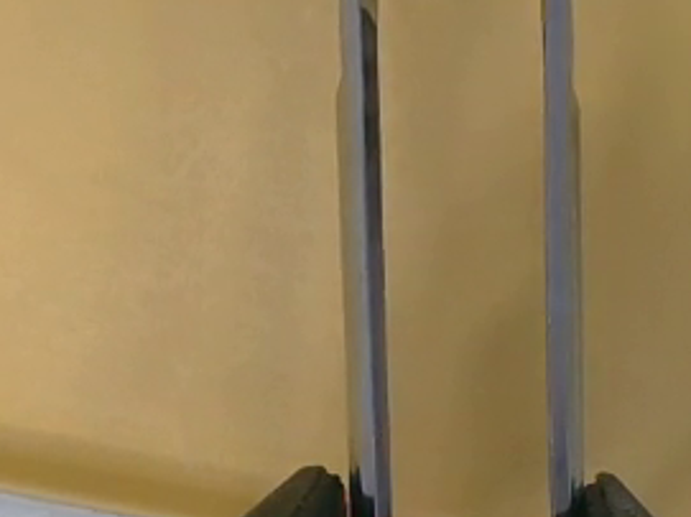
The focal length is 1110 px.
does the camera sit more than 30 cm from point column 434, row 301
No

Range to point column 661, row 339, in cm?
Approximately 21.1 cm

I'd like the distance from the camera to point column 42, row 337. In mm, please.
Approximately 223 mm

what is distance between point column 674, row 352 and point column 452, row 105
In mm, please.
Approximately 64 mm

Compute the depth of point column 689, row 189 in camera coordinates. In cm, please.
Approximately 20.8 cm

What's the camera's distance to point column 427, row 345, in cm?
Approximately 21.6 cm

